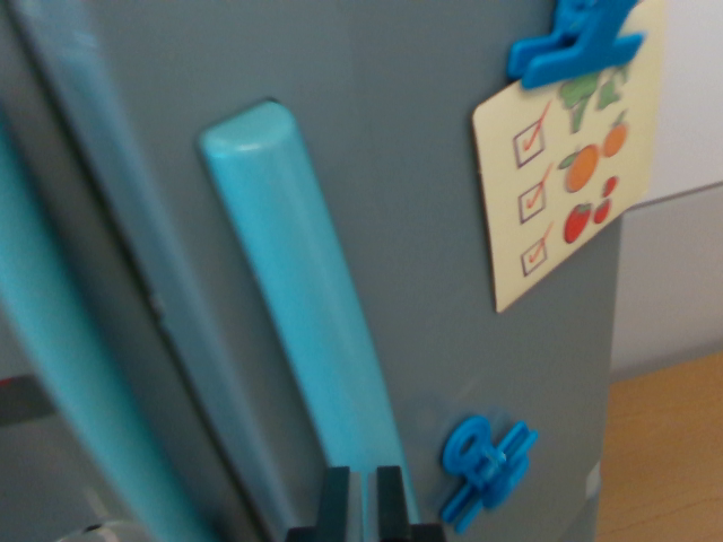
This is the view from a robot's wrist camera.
[INFO] depth to the spot at (221, 376): 16.1 centimeters.
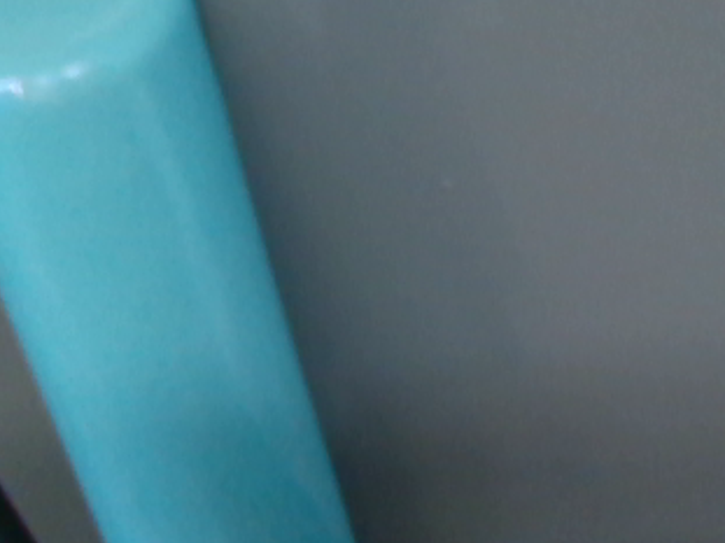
[INFO] depth to the spot at (462, 24): 12.0 centimeters.
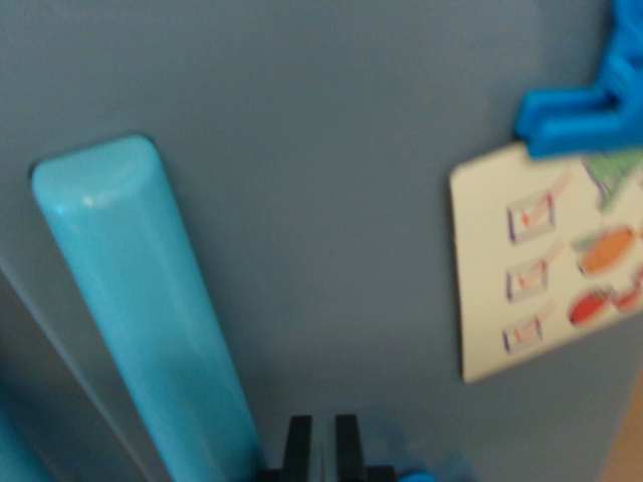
[INFO] depth to the spot at (1, 156): 11.1 centimeters.
